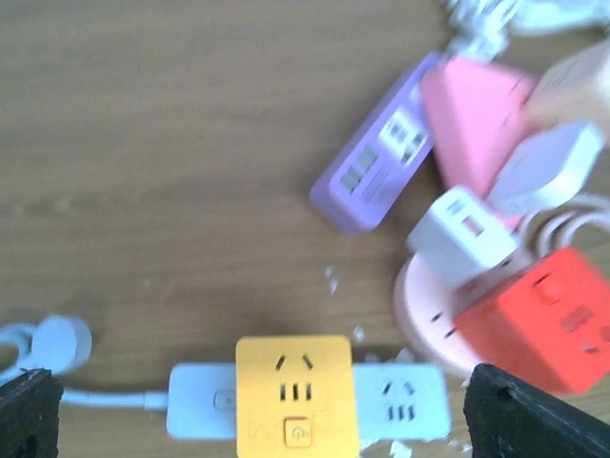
Best lateral move for the gripper to line up with the white power strip near column 402, row 397: right.
The move from the white charger near column 460, row 238 to the white power strip near column 402, row 397 in camera left/right, up/down and forward/back is 0.028 meters to the left, 0.098 meters down and 0.016 meters forward.
